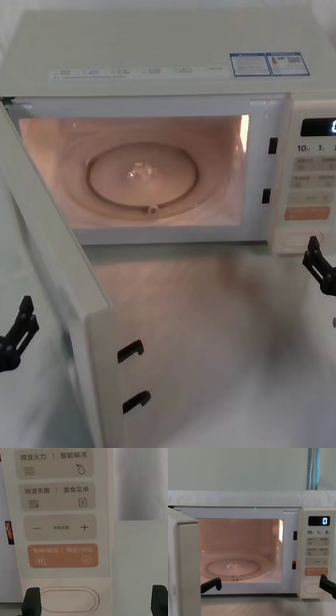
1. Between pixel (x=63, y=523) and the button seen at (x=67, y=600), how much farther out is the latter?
35 millimeters.
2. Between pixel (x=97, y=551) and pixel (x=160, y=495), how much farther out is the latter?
326 millimeters.
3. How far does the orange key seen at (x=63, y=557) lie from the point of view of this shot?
240 millimeters.
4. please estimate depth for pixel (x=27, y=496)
216 millimeters.
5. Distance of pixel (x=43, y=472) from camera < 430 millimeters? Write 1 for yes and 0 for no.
1
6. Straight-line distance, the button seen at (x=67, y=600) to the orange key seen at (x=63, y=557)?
45 millimeters.
